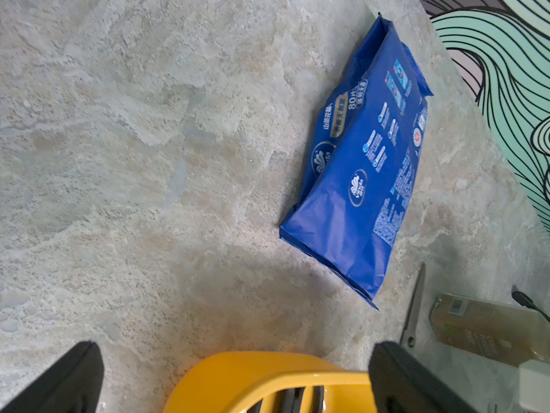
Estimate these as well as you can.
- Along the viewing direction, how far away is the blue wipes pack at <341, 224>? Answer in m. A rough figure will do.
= 0.22
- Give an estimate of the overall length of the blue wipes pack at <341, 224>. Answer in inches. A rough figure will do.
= 8
